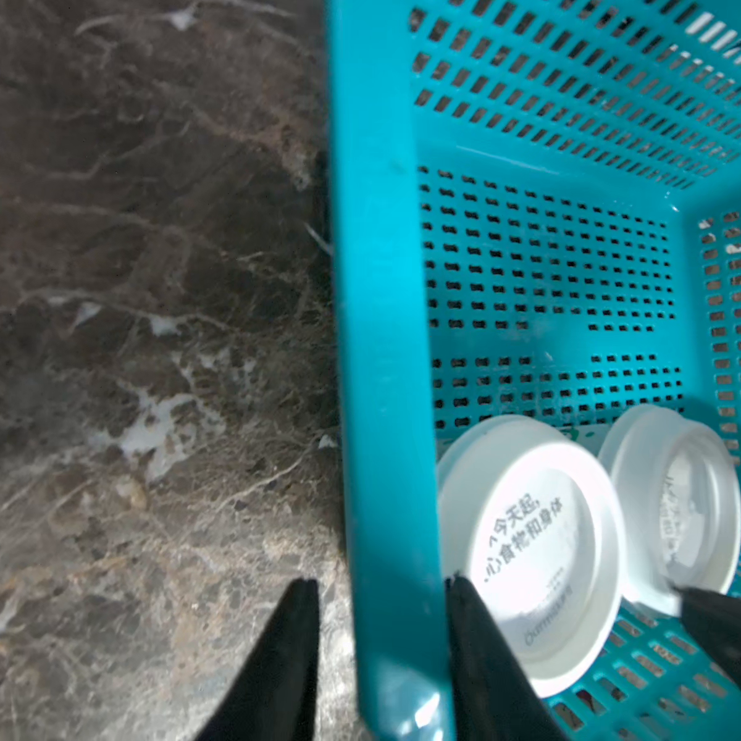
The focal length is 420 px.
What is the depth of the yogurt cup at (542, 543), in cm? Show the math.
Physical size ≈ 7.0 cm
Edge pixels: (462, 437), (609, 632)
Size in the image = √((609 − 462)² + (632 − 437)²) = 244 px
Depth = focal length × physical size ÷ size in the image = 420 × 7.0 ÷ 244 = 12.0 cm
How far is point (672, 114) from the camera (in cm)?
22.1
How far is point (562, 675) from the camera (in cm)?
11.3
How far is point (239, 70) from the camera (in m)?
0.169
